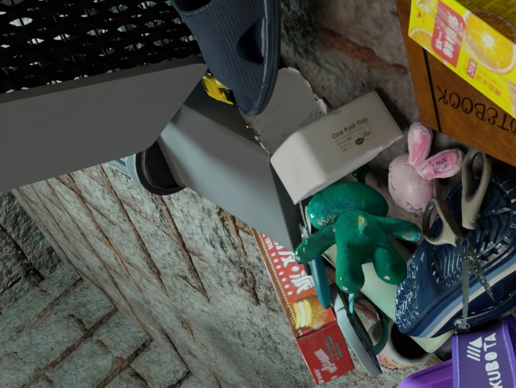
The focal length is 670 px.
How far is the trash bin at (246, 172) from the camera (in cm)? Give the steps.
Edge pixels: (290, 68), (290, 250)
Actual size across the view ≈ 22.4 cm
Size in the image = 250 − 68 = 182 px
Depth = focal length × actual size / size in the image = 670 × 22.4 / 182 = 82.5 cm
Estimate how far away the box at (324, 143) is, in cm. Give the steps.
Edge pixels: (271, 165), (381, 98)
Actual size across the view ≈ 12.7 cm
Size in the image = √((381 − 271)² + (165 − 98)²) = 129 px
Depth = focal length × actual size / size in the image = 670 × 12.7 / 129 = 66.0 cm
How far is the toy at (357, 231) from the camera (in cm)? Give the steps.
Edge pixels: (306, 207), (406, 274)
Actual size across the view ≈ 12.2 cm
Size in the image = √((406 − 306)² + (274 − 207)²) = 120 px
Depth = focal length × actual size / size in the image = 670 × 12.2 / 120 = 68.1 cm
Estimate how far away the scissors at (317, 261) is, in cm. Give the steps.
Edge pixels: (300, 203), (328, 307)
Actual size across the view ≈ 12.8 cm
Size in the image = √((328 − 300)² + (307 − 203)²) = 108 px
Depth = focal length × actual size / size in the image = 670 × 12.8 / 108 = 79.4 cm
